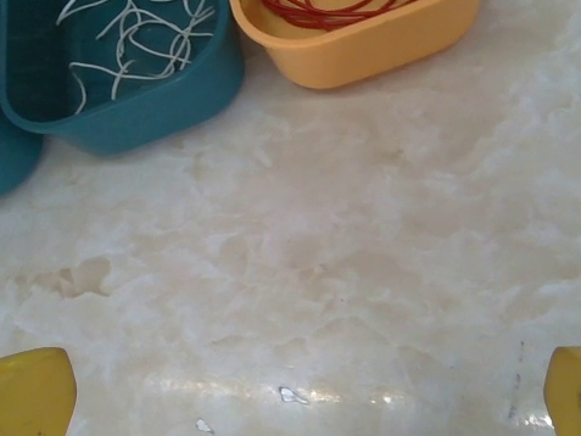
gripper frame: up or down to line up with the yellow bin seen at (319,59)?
up
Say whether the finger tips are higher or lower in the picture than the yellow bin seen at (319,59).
lower
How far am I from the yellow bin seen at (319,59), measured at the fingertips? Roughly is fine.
22 centimeters
